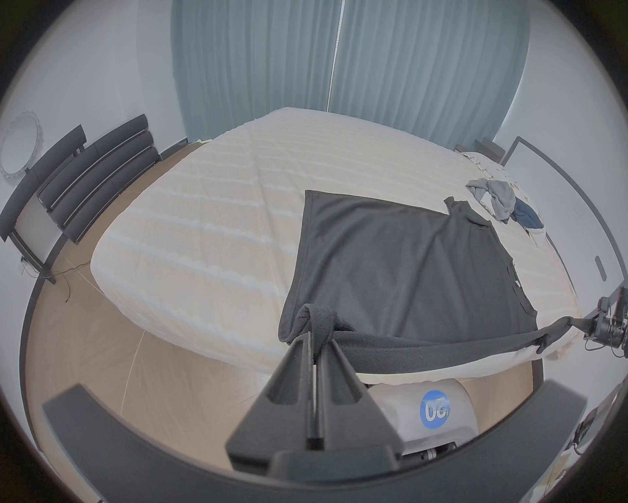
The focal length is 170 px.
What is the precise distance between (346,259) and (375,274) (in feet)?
0.17

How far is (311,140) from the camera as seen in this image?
1.883ft

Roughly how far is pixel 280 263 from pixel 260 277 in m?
0.04

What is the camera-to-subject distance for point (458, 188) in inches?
20.81

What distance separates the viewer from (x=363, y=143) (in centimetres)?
62.3

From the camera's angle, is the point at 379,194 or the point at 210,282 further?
the point at 379,194

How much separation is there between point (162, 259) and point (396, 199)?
19.94 inches

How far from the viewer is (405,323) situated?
20.2 cm

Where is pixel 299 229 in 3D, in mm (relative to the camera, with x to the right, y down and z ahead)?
(-23, -39, 293)

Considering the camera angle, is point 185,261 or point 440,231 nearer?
point 185,261

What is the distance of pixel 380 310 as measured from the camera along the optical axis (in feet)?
0.69

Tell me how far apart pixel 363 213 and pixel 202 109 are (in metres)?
2.23

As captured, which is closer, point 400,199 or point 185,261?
point 185,261

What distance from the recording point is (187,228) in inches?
10.43

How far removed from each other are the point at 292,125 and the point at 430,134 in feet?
4.55

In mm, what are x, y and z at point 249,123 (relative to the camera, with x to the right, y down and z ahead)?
(-318, -641, 698)

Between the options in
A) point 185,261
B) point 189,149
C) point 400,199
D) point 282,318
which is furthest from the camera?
point 189,149

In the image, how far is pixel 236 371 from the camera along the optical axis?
1.535 feet

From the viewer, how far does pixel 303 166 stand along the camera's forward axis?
0.43m

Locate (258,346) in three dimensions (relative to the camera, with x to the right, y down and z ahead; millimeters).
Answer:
(-68, 118, 188)

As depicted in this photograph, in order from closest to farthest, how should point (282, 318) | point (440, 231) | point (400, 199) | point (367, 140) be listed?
point (282, 318) → point (440, 231) → point (400, 199) → point (367, 140)

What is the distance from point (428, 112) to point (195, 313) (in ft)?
6.39

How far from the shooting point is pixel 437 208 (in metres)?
0.40
